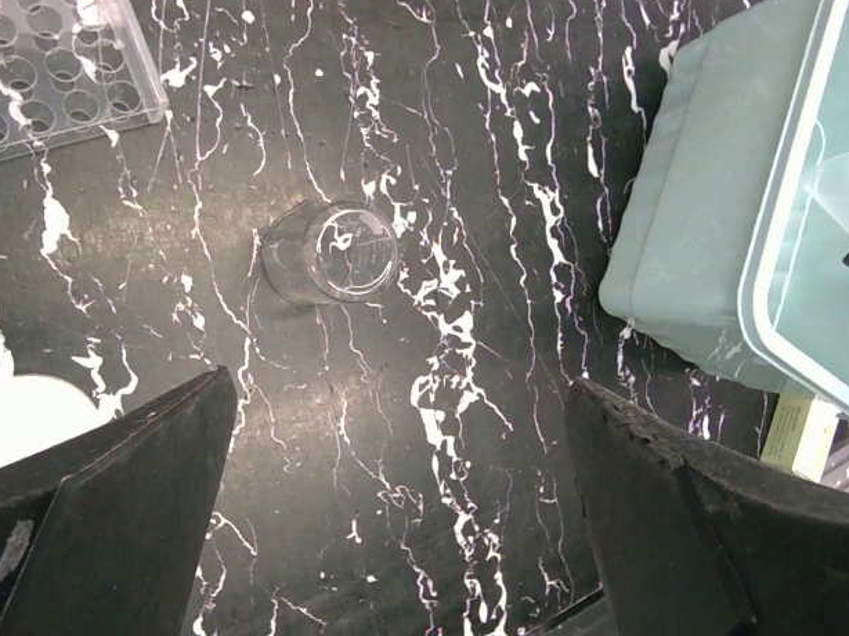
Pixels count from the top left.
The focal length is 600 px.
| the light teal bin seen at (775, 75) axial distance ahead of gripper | 28.2 centimetres |
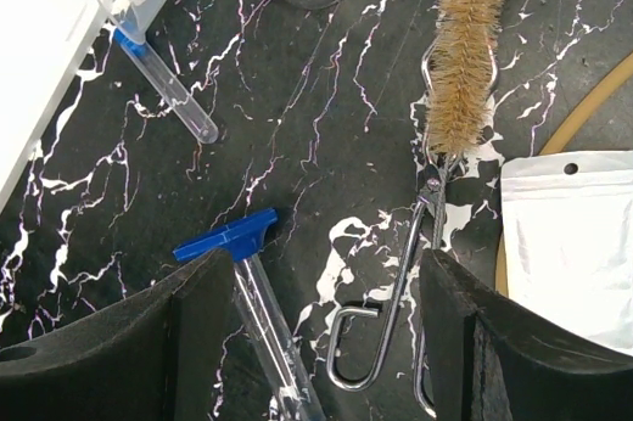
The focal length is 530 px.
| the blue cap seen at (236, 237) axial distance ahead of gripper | 6.2 centimetres |
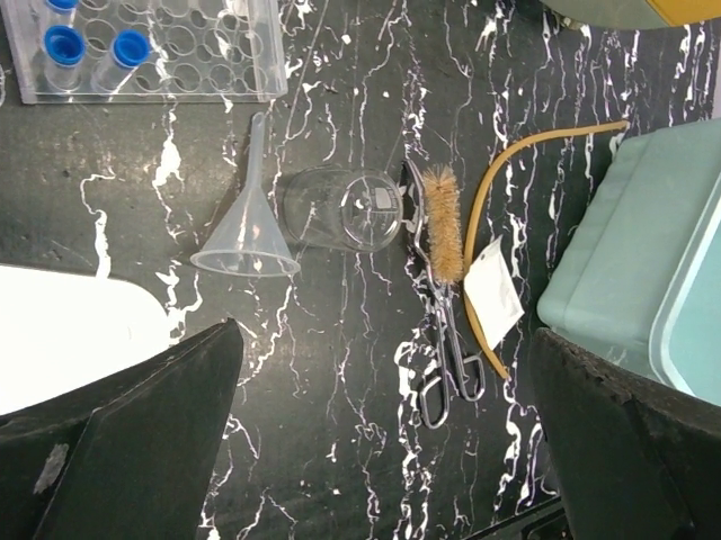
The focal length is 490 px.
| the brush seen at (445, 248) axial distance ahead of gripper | 18.0 centimetres |
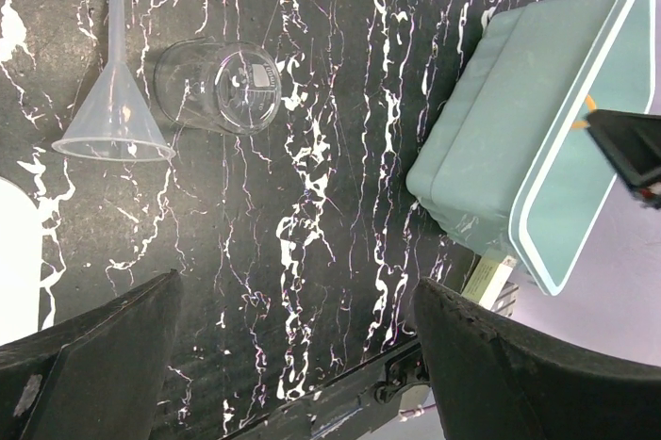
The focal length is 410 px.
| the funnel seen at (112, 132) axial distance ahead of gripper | 12.4 centimetres |
